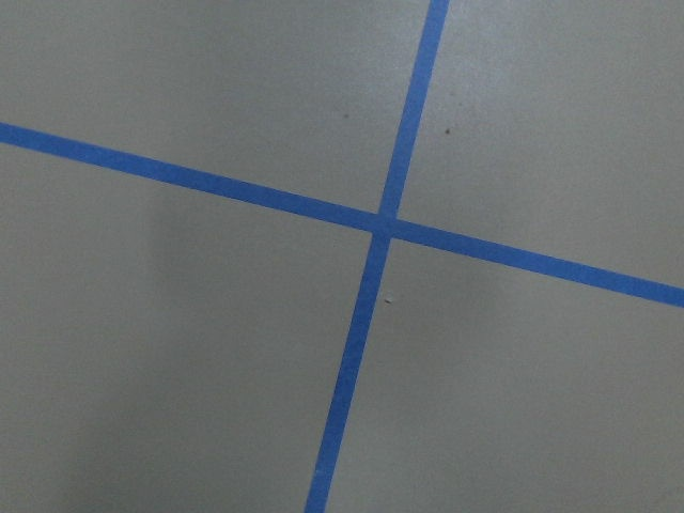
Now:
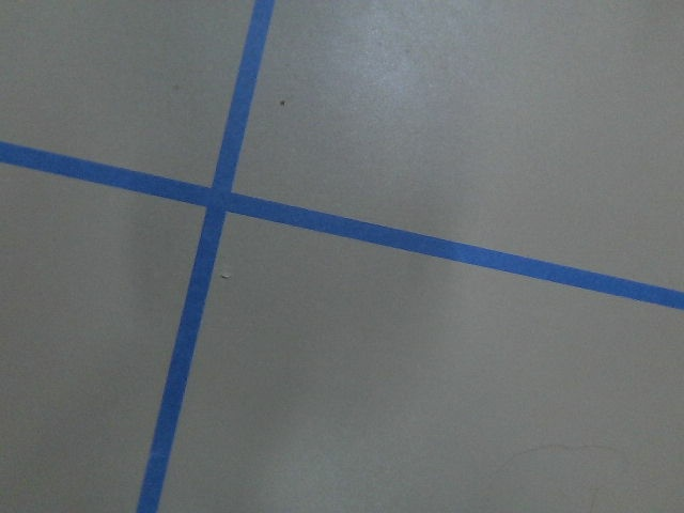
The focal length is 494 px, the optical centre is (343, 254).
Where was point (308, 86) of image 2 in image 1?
[472, 114]
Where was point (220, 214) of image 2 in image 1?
[385, 240]
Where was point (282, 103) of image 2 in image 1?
[447, 131]
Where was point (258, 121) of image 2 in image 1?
[423, 149]
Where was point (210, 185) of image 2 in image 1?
[376, 211]
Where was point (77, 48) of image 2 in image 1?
[254, 77]
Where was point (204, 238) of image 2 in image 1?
[370, 264]
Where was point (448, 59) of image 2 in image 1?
[611, 88]
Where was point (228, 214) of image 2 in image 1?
[392, 240]
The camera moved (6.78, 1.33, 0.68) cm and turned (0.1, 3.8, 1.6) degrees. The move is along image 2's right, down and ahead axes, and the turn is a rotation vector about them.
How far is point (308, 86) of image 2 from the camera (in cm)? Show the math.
Match in image 1: (472, 114)
Lens distortion: small
Corrected for the turn = (472, 114) rotated by (-0.1, -3.8, -1.6) degrees = (434, 114)
Disparity in x = 434 - 308 = 126 px
Pixels from centre = 434 - 343 = 91 px
Depth = (focal length × move right - pixels from centre × move ahead) / disparity = (494 × 6.78 - 91 × 0.68) / 126 = (3349.32 - 61.88) / 126 = 3287.44 / 126 = 26.1 cm
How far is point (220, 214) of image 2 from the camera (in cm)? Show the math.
Match in image 1: (385, 240)
Lens distortion: small
Corrected for the turn = (385, 240) rotated by (-0.1, -3.8, -1.6) degrees = (352, 240)
Disparity in x = 352 - 220 = 132 px
Pixels from centre = 352 - 343 = 9 px
Depth = (focal length × move right - pixels from centre × move ahead) / disparity = (494 × 6.78 - 9 × 0.68) / 132 = (3349.32 - 6.12) / 132 = 3343.2 / 132 = 25.3 cm
